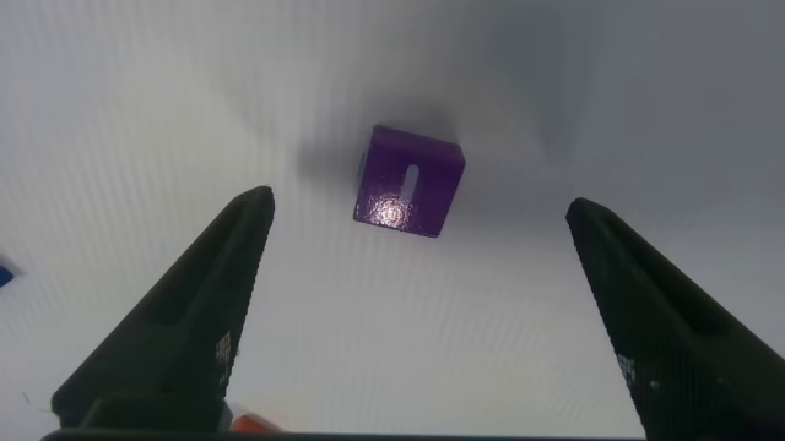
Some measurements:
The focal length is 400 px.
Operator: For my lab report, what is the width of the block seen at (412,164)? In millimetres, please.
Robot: 30
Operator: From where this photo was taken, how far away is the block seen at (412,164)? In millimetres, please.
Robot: 121
